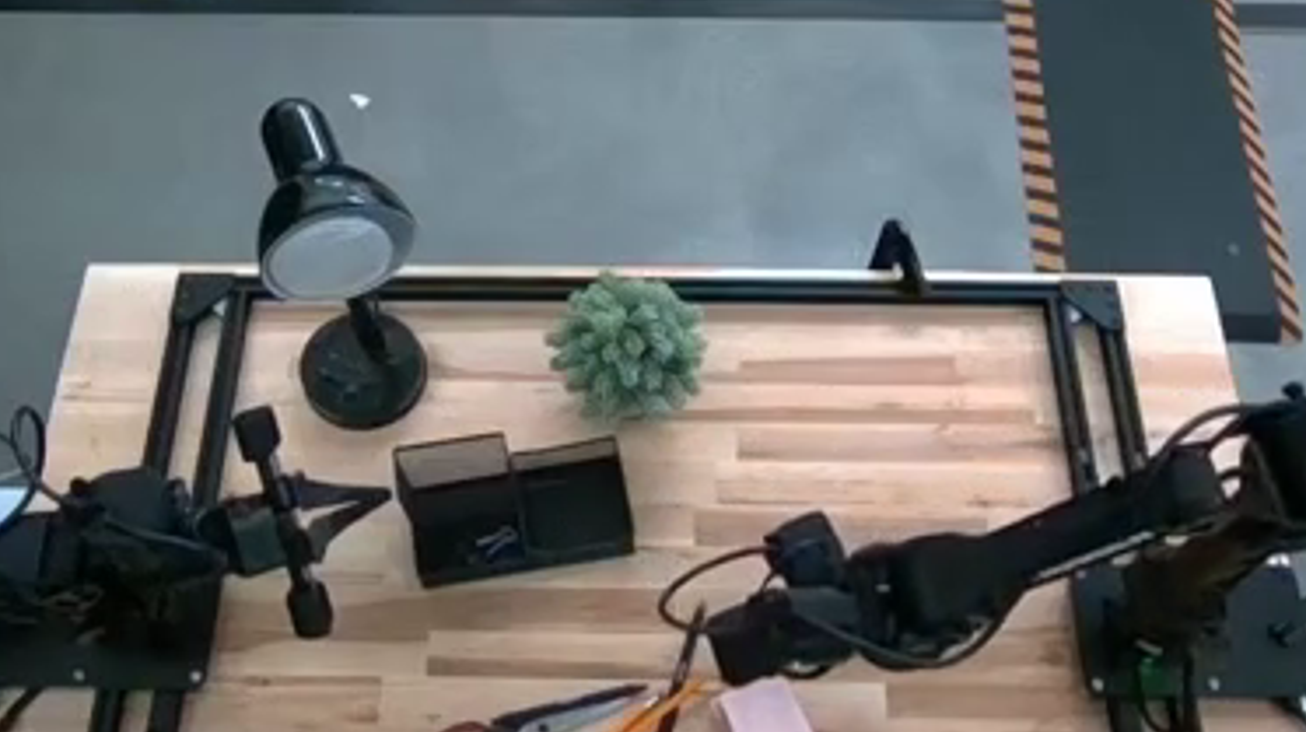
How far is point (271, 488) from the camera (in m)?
0.875
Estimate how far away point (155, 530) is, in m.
0.790
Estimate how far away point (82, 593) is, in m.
0.818
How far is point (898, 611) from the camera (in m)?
0.786
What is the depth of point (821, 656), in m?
0.804
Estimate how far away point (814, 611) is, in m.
0.787
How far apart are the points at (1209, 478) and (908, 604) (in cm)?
20.8
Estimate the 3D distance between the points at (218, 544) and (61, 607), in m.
0.122
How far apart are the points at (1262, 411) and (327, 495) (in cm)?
66.5
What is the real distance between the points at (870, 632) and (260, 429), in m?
0.481
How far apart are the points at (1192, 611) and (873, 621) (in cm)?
27.8
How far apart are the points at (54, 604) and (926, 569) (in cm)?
64.0
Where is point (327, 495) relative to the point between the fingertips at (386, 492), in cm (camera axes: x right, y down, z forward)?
-4.2, 0.2, -2.5
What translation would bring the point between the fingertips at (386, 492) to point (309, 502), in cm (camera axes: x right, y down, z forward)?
-5.3, 0.7, -3.7
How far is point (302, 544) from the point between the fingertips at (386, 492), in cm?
7.9
